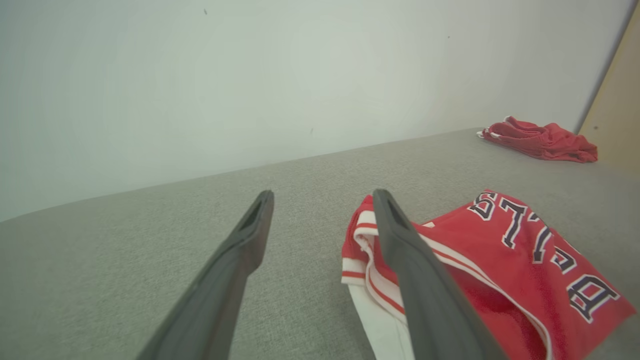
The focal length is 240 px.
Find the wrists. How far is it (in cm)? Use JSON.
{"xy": [540, 142], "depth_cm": 41.7}
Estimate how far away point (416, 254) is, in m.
0.08
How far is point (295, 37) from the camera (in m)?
0.50
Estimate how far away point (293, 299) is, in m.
0.20
